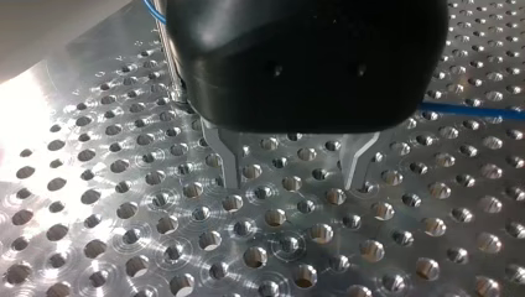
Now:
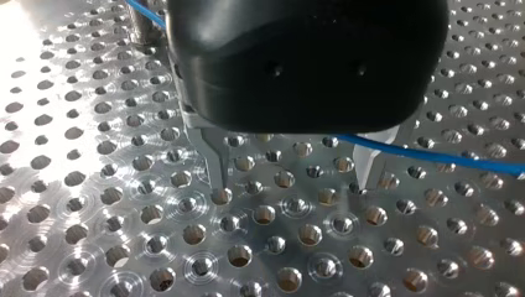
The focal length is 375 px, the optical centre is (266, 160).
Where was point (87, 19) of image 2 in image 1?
[120, 77]
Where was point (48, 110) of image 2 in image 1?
[94, 185]
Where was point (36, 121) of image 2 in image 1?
[82, 199]
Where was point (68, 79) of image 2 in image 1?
[110, 147]
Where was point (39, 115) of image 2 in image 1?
[84, 191]
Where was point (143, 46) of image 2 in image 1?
[184, 104]
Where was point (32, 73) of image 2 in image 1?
[70, 142]
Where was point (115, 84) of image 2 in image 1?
[162, 149]
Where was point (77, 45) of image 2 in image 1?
[114, 107]
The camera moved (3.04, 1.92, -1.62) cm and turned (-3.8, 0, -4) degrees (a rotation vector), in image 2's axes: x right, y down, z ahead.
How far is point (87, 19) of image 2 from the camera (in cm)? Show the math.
Same point in image 1: (120, 77)
Lens distortion: small
With the camera's turn undone = (120, 77) rotated by (3.8, 0, 4) degrees = (124, 40)
Shift in x = 124 − 87 = 37 px
Pixels from centre = 124 − 266 = -142 px
Depth = (focal length × move right − pixels from centre × move ahead) ÷ shift = (375 × 3.04 − (-142) × (-1.62)) ÷ 37 = (1140 − 230.04) ÷ 37 = 909.96 ÷ 37 = 24.6 cm
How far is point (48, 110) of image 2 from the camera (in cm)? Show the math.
Same point in image 1: (94, 185)
Lens distortion: small
With the camera's turn undone = (94, 185) rotated by (3.8, 0, 4) degrees = (94, 148)
Shift in x = 94 − 48 = 46 px
Pixels from centre = 94 − 266 = -172 px
Depth = (focal length × move right − pixels from centre × move ahead) ÷ shift = (375 × 3.04 − (-172) × (-1.62)) ÷ 46 = (1140 − 278.64) ÷ 46 = 861.36 ÷ 46 = 18.7 cm
